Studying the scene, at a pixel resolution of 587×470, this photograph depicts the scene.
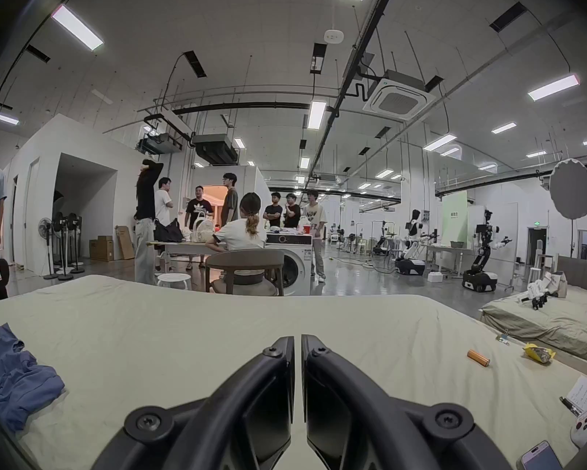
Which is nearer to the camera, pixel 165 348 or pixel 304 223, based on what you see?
pixel 165 348

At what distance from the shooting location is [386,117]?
6.429 m

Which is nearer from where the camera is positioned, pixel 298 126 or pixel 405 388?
pixel 405 388

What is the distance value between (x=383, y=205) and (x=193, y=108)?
285.78 inches

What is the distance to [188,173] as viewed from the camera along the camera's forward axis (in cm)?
644.2

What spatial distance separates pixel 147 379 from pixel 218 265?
1.055 meters

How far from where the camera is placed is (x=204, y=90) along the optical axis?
16.629ft

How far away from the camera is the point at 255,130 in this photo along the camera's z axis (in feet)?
25.856

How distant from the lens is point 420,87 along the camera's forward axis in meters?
2.493

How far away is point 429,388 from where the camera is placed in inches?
11.07

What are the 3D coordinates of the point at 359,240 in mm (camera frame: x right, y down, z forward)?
(2521, 191, 7607)

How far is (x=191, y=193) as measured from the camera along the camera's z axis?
6822 millimetres

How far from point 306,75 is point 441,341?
21.364 ft

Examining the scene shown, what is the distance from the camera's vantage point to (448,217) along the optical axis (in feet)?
14.826

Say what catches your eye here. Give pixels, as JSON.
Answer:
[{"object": "pen", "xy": [571, 406]}, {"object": "phone", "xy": [540, 464]}, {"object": "orange cylinder", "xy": [479, 358]}, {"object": "shirt", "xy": [7, 378]}, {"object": "yellow wrapper", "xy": [538, 351]}]

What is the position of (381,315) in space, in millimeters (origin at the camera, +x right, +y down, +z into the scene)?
(339, 306, 709)

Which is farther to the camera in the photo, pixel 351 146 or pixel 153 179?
pixel 351 146

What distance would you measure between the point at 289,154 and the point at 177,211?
5.315 m
